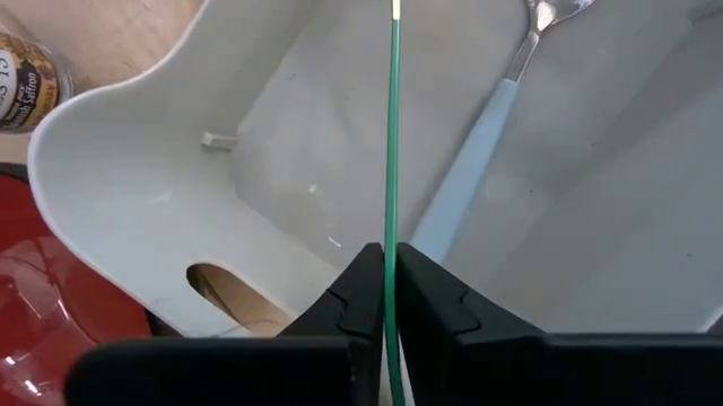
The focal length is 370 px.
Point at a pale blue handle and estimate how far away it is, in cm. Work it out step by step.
Position in the image: (441, 224)
Edges: (454, 161), (483, 175)
Size in pixels = √((483 − 454)² + (175 − 161)²) = 32 px
True size ≈ 1.3 cm
Depth = focal length × true size / size in pixels = 370 × 1.3 / 32 = 15.0 cm
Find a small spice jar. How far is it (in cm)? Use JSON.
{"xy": [36, 80], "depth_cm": 14.6}
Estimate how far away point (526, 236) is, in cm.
14.5
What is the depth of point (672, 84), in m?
0.136
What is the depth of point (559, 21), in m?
0.140
